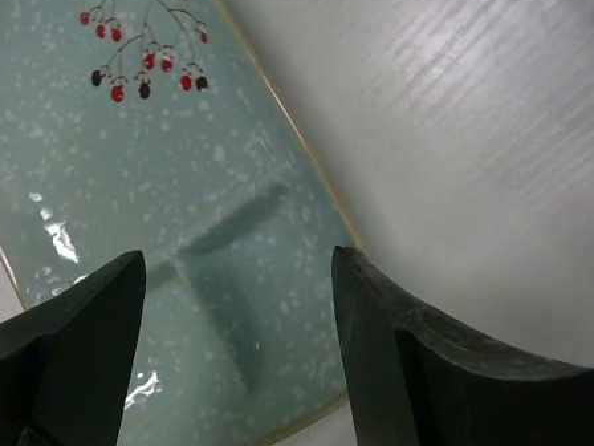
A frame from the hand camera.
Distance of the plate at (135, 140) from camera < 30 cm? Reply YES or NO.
YES.
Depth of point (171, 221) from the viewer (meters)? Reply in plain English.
Point (171, 221) has a depth from the camera of 0.178 m.
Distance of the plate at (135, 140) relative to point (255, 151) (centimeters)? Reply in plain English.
The vector from point (255, 151) to the plate at (135, 140) has a length of 4.8 cm.
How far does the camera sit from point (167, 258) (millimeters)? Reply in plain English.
Seen from the camera, point (167, 258) lies at a depth of 180 mm.
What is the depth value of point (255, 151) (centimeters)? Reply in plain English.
From the viewpoint of this photo, point (255, 151) is 16.4 cm away.
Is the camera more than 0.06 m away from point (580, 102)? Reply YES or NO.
YES.
